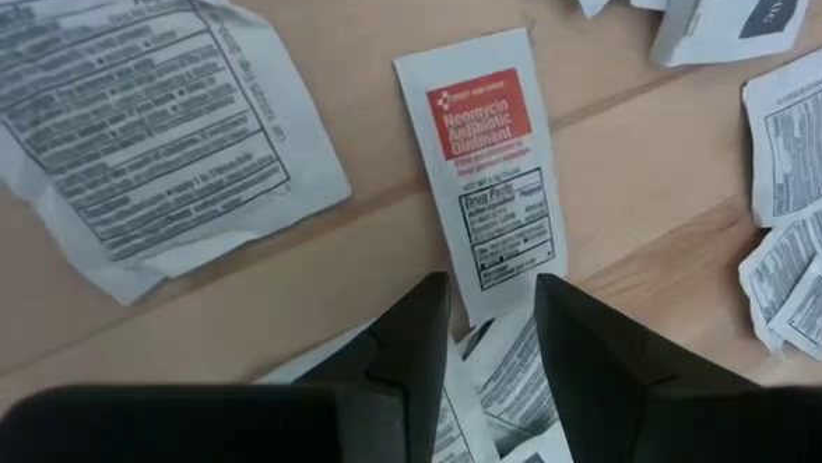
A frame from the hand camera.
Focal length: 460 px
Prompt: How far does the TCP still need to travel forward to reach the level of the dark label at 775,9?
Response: 1.6 cm

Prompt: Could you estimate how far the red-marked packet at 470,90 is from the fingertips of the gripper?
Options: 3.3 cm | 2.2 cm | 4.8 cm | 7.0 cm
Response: 4.8 cm

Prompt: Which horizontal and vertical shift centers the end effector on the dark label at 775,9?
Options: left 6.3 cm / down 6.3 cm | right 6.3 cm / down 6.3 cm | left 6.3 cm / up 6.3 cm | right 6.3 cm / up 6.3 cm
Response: right 6.3 cm / up 6.3 cm

